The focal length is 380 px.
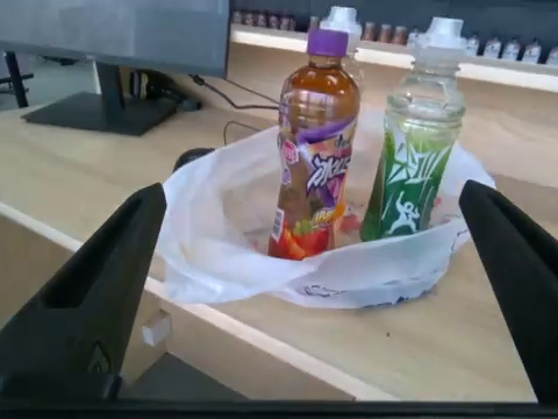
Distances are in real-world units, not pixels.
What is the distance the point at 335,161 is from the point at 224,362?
1.09m

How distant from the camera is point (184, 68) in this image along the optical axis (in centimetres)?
66.3

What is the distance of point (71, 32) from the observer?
0.68 metres

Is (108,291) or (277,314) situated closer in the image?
(108,291)

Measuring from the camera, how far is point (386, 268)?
0.33 m

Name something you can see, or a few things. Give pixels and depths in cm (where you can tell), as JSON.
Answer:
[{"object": "purple-capped bottle", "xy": [316, 140], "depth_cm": 28.6}, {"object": "bag", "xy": [231, 234]}, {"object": "green-labelled bottle", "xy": [417, 153], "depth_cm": 32.1}]

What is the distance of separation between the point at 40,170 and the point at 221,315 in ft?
1.26

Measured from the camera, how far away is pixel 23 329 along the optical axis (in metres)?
0.07

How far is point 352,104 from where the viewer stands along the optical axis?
285mm

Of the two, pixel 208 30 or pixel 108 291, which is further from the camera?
pixel 208 30

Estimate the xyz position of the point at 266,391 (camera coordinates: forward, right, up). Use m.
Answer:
(1.165, -0.035, -0.558)

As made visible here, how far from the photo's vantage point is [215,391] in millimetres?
1247

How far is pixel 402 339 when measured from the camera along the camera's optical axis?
1.017ft

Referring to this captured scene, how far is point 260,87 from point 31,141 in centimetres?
42.1

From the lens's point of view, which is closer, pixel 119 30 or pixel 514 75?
pixel 514 75

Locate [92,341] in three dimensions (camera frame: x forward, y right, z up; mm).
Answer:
(73, -35, -25)

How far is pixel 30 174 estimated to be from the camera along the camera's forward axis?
1.718 ft

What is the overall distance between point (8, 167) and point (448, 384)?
0.60m
